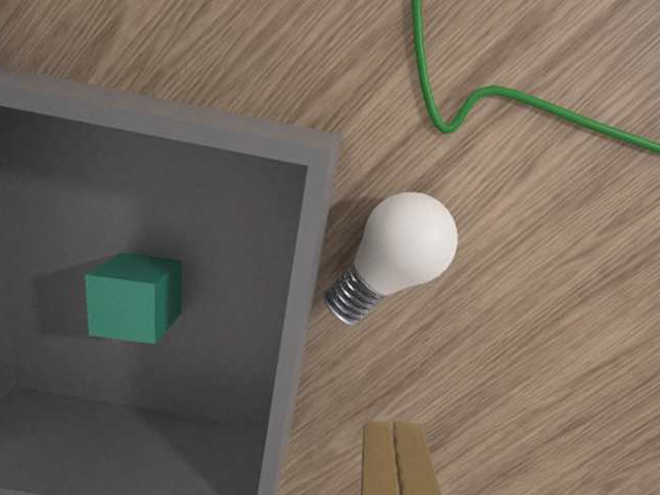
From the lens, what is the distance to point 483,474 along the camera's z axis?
30.7 cm

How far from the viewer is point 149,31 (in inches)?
9.18

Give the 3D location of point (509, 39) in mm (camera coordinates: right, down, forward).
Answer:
(91, -105, 218)

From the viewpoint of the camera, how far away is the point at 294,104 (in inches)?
9.38

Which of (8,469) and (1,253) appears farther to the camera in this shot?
(1,253)

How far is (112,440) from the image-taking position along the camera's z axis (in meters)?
0.28

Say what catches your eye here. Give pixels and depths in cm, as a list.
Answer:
- block (133,297): 23.9 cm
- bin (74,215): 26.6 cm
- bulb (394,254): 21.1 cm

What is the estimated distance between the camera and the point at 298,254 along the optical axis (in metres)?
0.18

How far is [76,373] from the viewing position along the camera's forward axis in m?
0.30

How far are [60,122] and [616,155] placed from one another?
30.1cm

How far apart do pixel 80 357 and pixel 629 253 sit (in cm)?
34.5

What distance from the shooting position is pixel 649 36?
8.34 inches

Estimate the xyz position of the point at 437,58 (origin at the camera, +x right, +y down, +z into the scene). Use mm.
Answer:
(56, -97, 224)

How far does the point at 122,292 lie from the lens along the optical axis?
239 mm

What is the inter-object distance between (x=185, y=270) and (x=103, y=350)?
81mm

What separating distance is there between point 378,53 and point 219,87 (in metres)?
0.09
